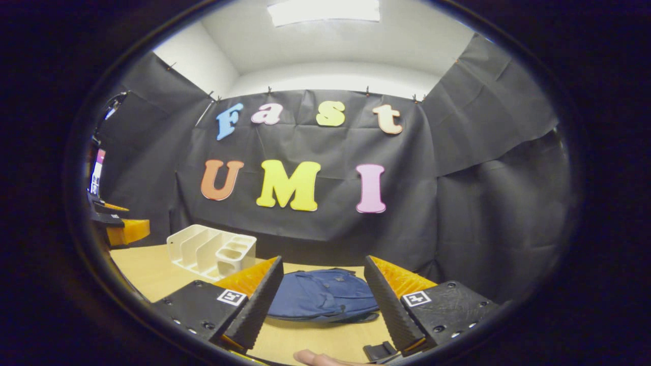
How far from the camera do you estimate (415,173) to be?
33.21 inches

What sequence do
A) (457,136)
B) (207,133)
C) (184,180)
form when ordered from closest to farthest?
(457,136), (184,180), (207,133)

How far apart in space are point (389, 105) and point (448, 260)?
1205 millimetres

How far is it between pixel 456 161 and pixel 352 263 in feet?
2.72

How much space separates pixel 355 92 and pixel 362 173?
2.673 ft

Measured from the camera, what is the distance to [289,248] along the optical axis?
33.39 inches

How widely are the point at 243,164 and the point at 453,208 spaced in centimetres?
123.6

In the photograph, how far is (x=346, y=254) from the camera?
0.85m

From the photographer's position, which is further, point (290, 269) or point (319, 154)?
point (319, 154)

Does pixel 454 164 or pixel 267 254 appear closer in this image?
pixel 454 164

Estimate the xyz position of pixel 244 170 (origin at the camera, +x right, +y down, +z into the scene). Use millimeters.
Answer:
(-484, -202, 952)

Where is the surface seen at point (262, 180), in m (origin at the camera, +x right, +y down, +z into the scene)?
(-0.347, -0.122, 0.934)

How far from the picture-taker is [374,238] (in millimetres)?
840

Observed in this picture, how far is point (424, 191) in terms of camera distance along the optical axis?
807 mm

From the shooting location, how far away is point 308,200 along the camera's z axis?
0.89 metres

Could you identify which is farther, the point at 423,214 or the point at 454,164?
the point at 423,214

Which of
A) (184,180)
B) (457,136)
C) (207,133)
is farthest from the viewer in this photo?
(207,133)

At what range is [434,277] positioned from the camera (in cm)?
72.3

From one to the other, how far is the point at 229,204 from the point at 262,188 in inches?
9.68

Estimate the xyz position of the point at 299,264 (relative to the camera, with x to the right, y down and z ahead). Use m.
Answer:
(-0.123, 0.416, 0.856)

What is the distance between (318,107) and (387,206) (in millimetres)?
885

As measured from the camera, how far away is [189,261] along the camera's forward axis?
47.5cm

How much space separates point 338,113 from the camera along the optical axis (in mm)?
1011
